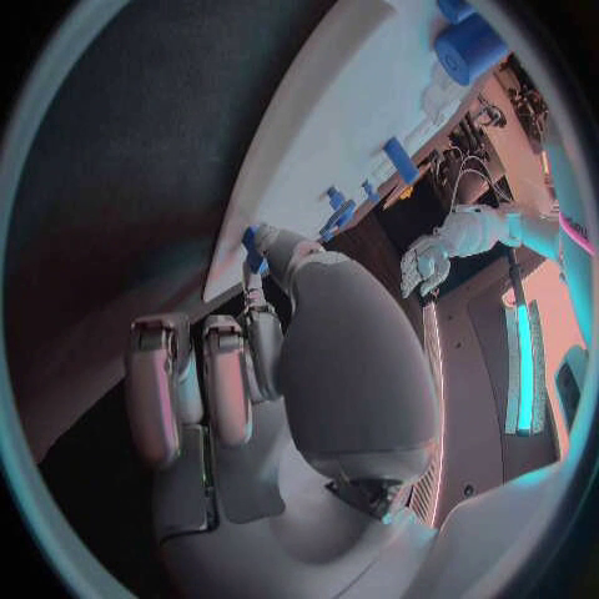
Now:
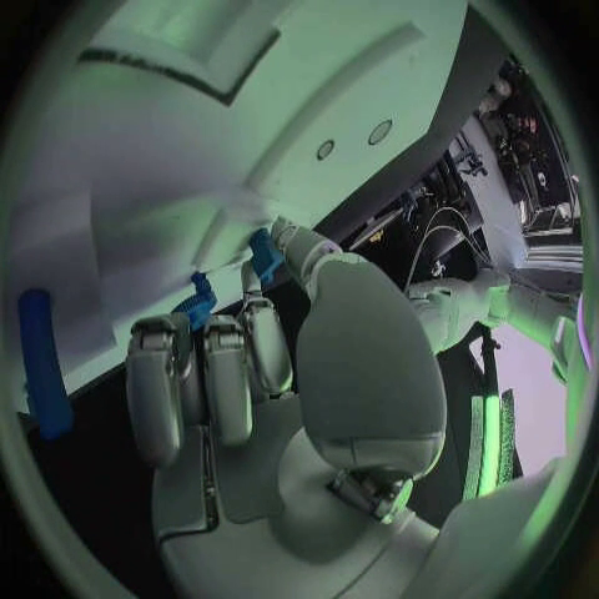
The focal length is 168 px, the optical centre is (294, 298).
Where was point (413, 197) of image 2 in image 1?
[440, 152]
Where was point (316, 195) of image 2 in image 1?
[412, 148]
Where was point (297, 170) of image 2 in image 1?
[417, 137]
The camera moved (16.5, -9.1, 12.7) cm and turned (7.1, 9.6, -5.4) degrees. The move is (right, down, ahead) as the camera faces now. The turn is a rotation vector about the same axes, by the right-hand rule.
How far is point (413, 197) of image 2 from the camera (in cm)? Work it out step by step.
In image 1: (440, 152)
Lens distortion: too large to triangulate
Depth by eye ≈ 86.6 cm
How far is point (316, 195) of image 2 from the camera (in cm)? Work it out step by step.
In image 1: (412, 148)
Lens distortion: too large to triangulate
Depth by eye ≈ 13.4 cm
